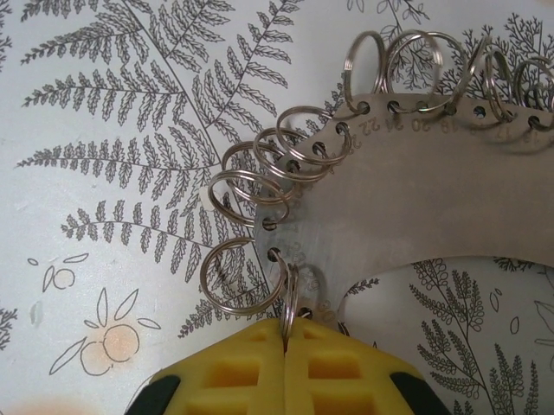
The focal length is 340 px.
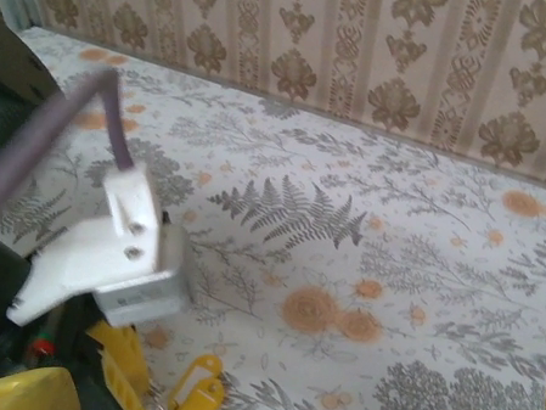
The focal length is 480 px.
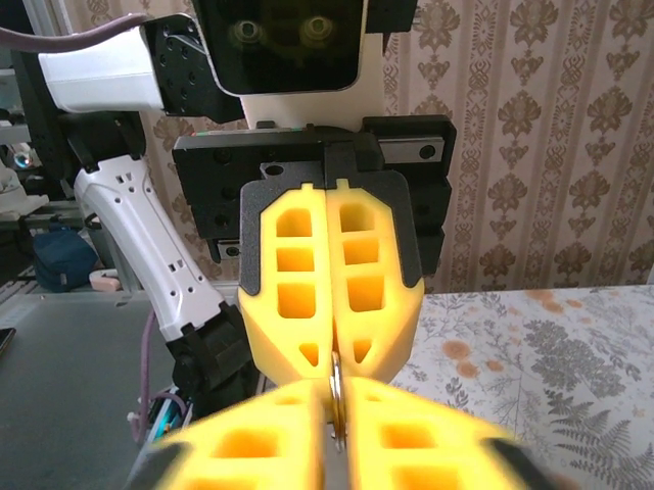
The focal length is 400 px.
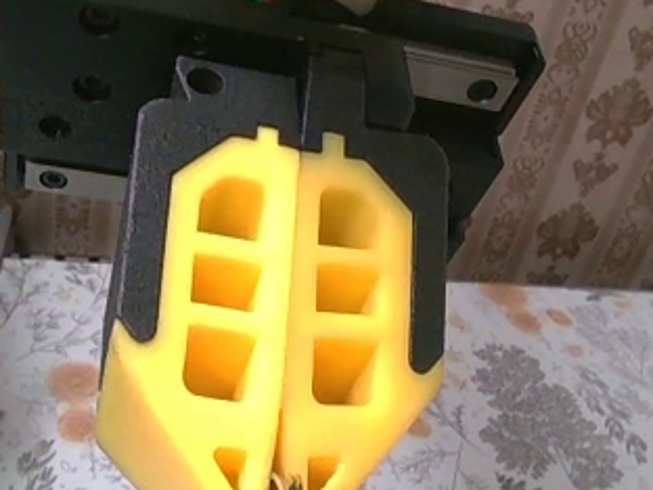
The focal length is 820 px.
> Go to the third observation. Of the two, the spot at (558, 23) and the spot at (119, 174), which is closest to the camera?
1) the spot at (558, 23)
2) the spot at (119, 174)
2
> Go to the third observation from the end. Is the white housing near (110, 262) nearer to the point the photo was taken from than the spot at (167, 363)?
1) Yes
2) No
1
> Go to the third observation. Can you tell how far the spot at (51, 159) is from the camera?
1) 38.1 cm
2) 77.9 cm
1
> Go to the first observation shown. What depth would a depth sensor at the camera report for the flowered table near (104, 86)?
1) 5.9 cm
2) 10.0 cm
2
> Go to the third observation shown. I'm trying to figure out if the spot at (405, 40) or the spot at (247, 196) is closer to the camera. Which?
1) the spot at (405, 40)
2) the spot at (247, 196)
2
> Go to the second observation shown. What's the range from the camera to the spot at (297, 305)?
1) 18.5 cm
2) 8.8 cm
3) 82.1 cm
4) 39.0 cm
4
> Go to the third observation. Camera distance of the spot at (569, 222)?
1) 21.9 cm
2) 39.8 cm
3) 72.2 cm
3
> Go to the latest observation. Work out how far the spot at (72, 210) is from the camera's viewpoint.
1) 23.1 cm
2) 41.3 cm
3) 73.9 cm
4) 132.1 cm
3
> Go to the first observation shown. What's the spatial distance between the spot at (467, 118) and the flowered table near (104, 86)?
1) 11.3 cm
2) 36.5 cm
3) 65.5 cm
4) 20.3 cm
1
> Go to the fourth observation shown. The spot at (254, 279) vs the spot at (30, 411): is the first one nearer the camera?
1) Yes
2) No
1
